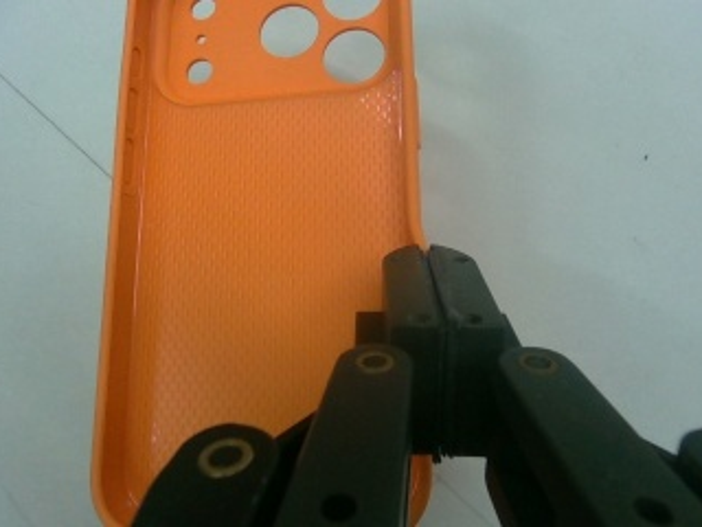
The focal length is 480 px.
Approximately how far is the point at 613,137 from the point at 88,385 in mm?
196

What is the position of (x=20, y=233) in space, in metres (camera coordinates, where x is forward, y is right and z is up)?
(0.183, -0.121, 0.011)

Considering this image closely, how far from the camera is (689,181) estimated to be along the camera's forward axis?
151mm

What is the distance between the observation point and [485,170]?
163 mm

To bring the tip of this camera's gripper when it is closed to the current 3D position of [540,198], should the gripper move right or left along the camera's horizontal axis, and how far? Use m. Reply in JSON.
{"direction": "right", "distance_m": 0.048}

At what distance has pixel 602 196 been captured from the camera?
154 millimetres

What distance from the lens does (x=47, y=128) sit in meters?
0.195

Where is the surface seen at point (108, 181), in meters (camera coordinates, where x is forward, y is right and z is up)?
(0.184, -0.090, 0.031)

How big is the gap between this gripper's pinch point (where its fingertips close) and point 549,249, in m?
0.064

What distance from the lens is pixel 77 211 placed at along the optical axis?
18.2cm

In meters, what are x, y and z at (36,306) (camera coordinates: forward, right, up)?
(0.173, -0.110, -0.015)

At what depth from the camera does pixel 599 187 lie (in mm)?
155

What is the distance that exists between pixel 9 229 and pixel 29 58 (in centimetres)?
7.7

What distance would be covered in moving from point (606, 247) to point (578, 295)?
1.9 centimetres

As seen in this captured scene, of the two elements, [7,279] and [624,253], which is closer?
[624,253]

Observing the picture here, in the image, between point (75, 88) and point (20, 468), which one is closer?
point (20, 468)

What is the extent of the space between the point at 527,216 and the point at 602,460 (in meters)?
0.116

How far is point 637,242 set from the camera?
148 mm

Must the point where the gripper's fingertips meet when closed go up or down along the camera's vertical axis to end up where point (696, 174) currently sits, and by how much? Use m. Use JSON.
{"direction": "up", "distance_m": 0.036}

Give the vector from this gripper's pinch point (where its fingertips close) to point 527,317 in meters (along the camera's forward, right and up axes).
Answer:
(0.035, 0.039, -0.010)

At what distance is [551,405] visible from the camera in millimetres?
61

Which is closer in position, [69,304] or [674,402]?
[674,402]

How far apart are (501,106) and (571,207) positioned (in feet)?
0.148

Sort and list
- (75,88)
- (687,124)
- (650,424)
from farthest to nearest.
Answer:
(75,88)
(687,124)
(650,424)

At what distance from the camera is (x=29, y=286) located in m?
0.176

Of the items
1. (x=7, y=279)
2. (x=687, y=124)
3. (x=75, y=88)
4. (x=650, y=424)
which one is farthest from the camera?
(x=75, y=88)

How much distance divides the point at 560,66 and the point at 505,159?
1.71 inches
